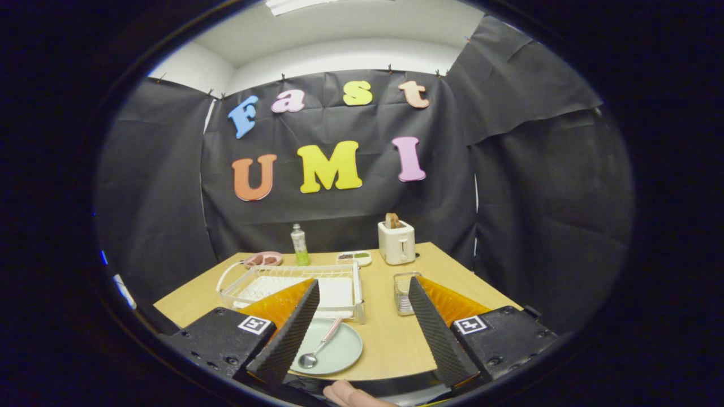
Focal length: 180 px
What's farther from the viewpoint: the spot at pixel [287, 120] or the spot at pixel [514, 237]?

spot at pixel [287, 120]

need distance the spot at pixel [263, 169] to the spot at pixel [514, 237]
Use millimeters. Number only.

1431

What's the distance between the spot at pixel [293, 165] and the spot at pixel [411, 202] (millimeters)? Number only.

703

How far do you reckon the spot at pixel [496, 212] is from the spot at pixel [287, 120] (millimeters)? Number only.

1363

